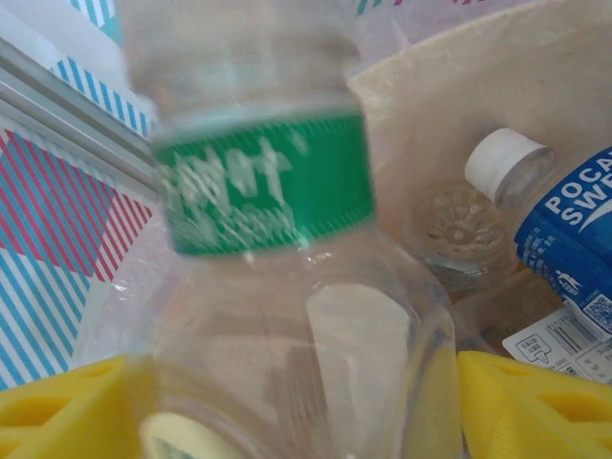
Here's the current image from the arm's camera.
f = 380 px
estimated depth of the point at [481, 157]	17 centimetres
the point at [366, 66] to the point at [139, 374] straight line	14 centimetres
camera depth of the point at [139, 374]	8 centimetres
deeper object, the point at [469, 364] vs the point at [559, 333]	the point at [559, 333]
